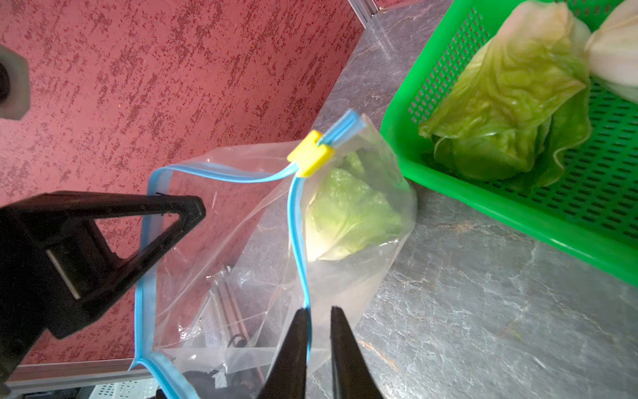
1. What is the remaining forward travel for the fingers to reach the cabbage at pixel (501, 128)? A rough figure will do. Tell me briefly.
Estimated 11 cm.
2. What side-to-side motion aligns the claw with the green basket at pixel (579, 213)? A rough figure will do. Tell me briefly.
Should be 23 cm to the right.
3. From the wrist camera's point of view, how high or low is the cabbage at pixel (501, 128) relative to the gripper's aim? A rough figure will do. Tell me briefly.
Move 6 cm up.
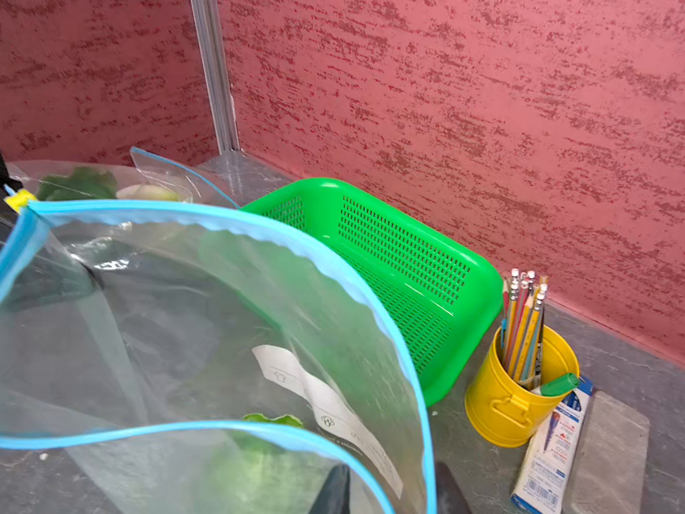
4. What is the remaining forward travel for the fingers to reach the yellow pencil cup? A rough figure will do. Tell me briefly.
Estimated 23 cm.
5. What side-to-side motion aligns the claw with the yellow pencil cup? A rough figure will do. Tell me briefly.
Should be 13 cm to the right.
